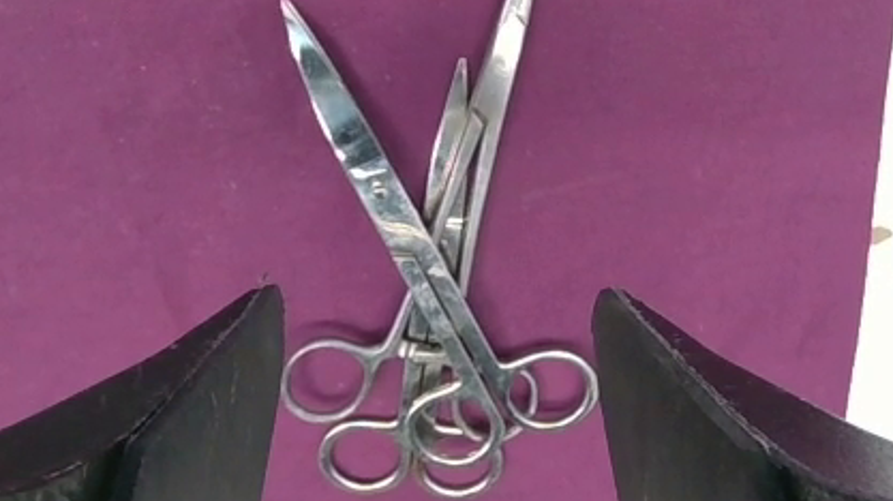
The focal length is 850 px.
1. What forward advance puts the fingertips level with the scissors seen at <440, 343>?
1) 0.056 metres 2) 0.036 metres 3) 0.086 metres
2) 0.036 metres
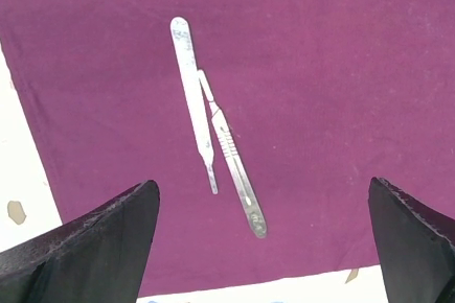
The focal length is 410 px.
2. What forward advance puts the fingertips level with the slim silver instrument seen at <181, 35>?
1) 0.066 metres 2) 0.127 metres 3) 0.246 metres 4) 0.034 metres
2) 0.127 metres
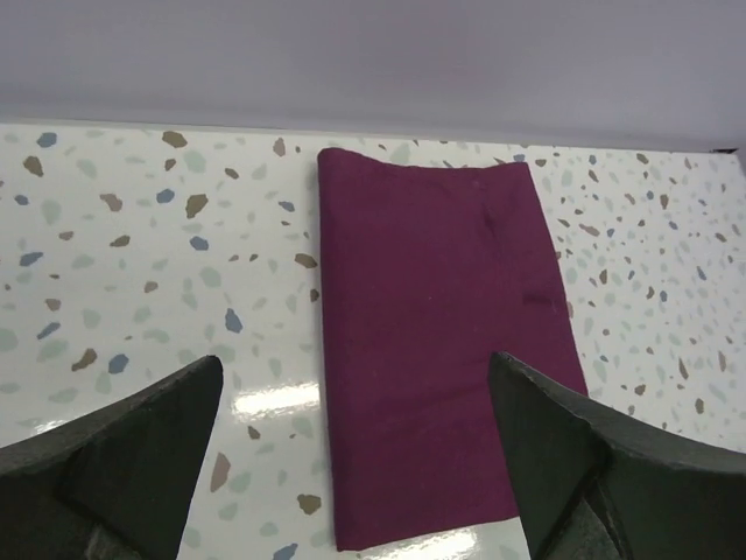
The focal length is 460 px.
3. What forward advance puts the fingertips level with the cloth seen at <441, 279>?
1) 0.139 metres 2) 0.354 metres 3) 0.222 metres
3) 0.222 metres
